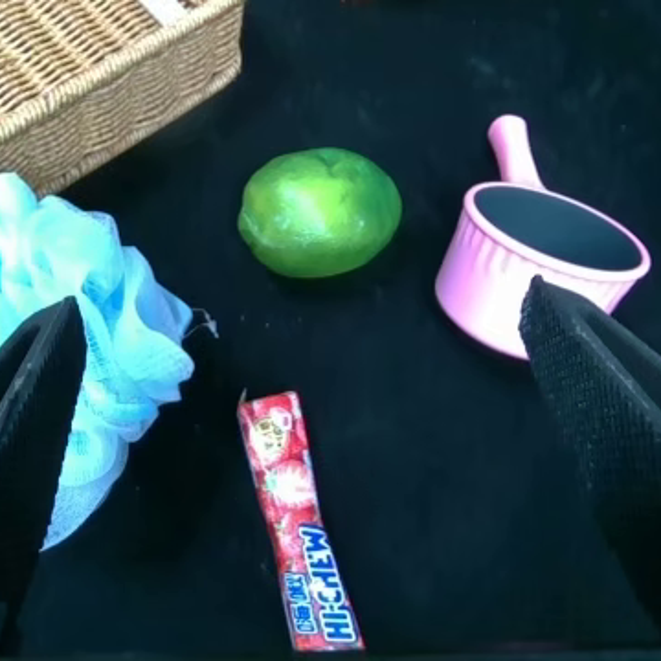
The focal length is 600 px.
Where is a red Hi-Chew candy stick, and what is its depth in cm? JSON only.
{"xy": [322, 617], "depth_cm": 25.3}
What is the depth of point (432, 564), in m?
0.280
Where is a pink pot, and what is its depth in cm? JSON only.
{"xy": [533, 217], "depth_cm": 30.7}
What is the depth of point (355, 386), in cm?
30.6
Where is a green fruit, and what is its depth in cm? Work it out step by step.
Position in the image: (322, 201)
Endpoints: (239, 212), (399, 212)
Span in pixels = 399 − 239 = 160 px
True span ≈ 7.9 cm
Depth = focal length × true span / span in pixels = 600 × 7.9 / 160 = 29.6 cm
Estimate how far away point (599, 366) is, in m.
0.095
